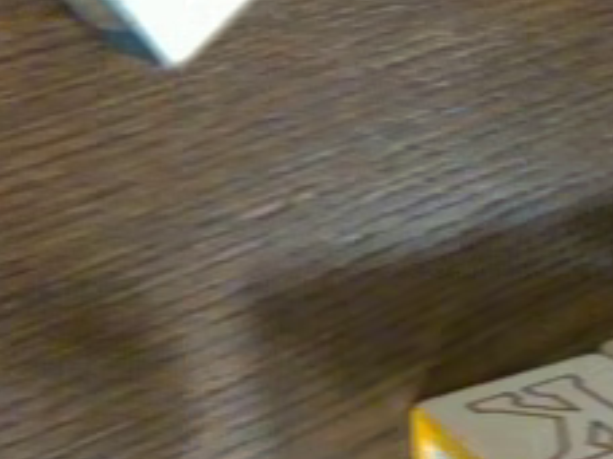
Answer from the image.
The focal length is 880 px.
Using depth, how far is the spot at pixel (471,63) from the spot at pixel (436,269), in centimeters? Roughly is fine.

approx. 3cm

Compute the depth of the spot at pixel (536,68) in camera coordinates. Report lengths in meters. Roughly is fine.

approx. 0.11m

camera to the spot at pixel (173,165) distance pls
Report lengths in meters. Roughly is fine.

approx. 0.10m

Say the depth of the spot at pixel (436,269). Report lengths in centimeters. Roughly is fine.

approx. 11cm

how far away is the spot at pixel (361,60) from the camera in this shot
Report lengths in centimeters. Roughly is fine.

approx. 10cm

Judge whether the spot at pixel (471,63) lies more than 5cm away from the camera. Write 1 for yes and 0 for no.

1

